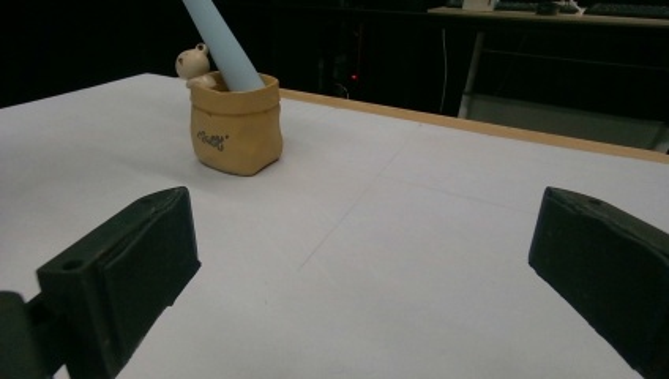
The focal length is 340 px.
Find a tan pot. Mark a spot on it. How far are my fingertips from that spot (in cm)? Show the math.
Where the fingertips would meet: at (361, 209), depth ≈ 11.2 cm
Tan pot: at (235, 130), depth ≈ 28.6 cm
Ahead = object depth - fingertip depth = 28.6 - 11.2 = 17.4 cm
Right of the fingertips ≈ -9.1 cm
Down from the fingertips ≈ -5.6 cm
Straight-line distance = √(ahead² + right² + down²) = √(17.4² + (-9.1)² + (-5.6)²) = 20.4 cm
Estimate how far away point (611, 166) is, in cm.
33.1
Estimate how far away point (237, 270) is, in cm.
21.2
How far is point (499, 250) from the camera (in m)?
0.229
